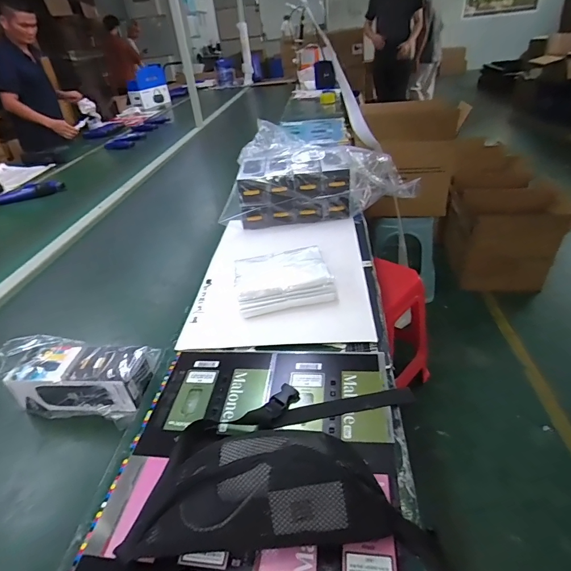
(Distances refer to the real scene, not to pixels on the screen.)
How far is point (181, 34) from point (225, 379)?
2377 mm

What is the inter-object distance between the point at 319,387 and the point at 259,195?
628 mm

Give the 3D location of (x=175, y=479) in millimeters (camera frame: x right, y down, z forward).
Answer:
(-137, 242, 469)

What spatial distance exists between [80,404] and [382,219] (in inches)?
58.27

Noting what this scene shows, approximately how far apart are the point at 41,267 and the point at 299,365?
2.809 feet

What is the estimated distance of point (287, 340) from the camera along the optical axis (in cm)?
69.1

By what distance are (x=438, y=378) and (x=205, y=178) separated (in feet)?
4.966

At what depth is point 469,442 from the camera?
4.029 ft

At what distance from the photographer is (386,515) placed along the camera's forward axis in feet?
1.313

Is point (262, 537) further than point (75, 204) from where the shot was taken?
No

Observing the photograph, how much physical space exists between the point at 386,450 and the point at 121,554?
332mm

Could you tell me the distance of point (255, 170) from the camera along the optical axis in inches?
43.50

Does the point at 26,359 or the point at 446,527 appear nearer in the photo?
the point at 26,359

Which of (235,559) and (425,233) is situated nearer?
(235,559)

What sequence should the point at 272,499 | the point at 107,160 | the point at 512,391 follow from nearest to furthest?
the point at 272,499 → the point at 512,391 → the point at 107,160

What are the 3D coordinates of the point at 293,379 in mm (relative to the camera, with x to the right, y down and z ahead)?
(13, 152, 603)

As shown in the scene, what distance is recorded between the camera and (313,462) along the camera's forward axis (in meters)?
0.417

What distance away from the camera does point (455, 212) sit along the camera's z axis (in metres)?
2.085

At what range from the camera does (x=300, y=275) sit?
77.3 cm

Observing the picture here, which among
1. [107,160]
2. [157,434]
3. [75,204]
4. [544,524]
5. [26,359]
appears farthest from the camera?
[107,160]

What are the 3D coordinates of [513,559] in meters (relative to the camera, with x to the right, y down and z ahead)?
(0.618, 0.739, 1.017)

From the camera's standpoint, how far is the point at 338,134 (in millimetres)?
2162

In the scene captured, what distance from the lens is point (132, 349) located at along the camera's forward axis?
61.6 cm
